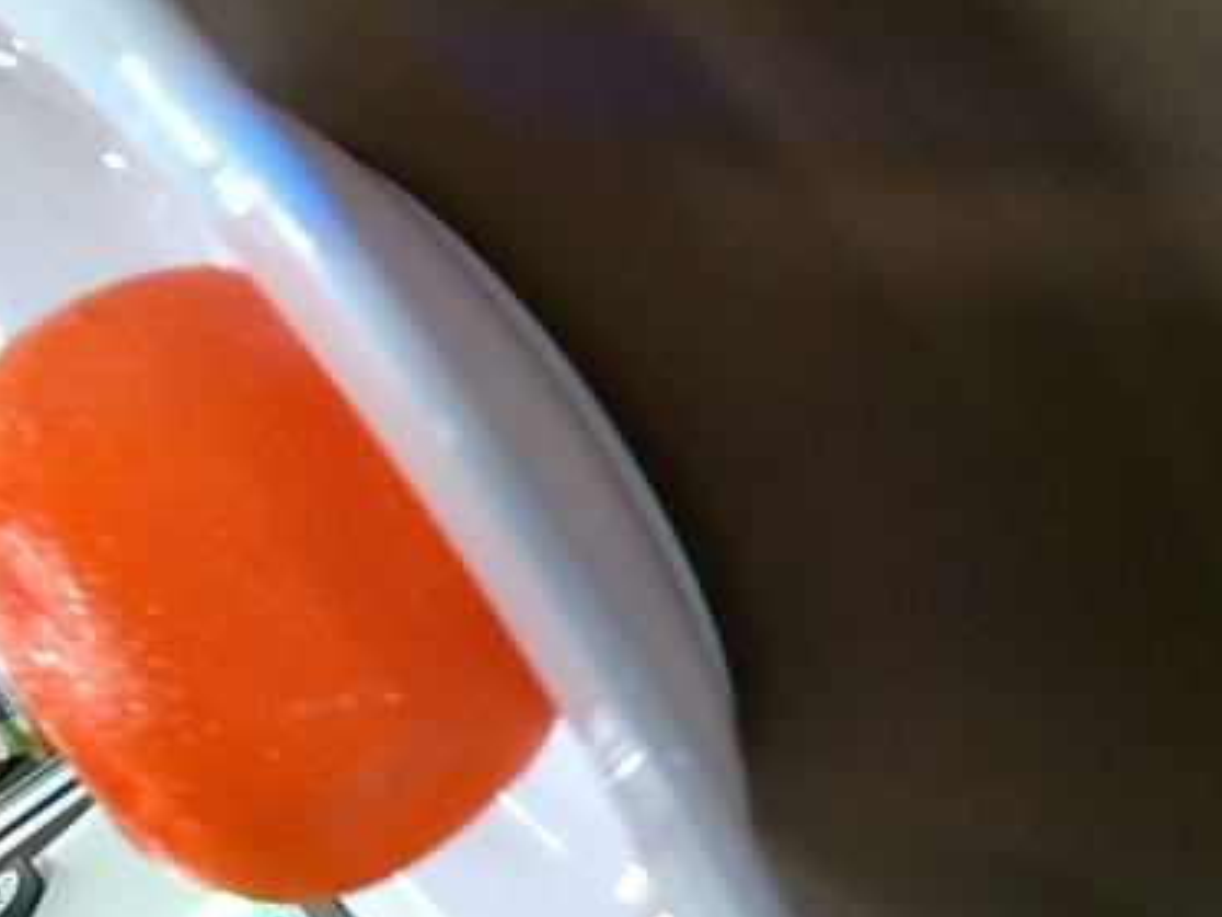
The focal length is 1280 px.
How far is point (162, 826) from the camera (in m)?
0.127
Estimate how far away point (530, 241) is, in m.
0.134
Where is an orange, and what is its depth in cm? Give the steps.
Position in the image: (218, 596)
Opposite edges: (22, 337), (413, 857)
Apparent size = sqrt((413 - 22)**2 + (857 - 337)**2) = 651 px
Actual size ~ 6.3 cm
Depth = focal length * actual size / apparent size = 1280 * 6.3 / 651 = 12.4 cm
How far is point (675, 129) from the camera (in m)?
0.108
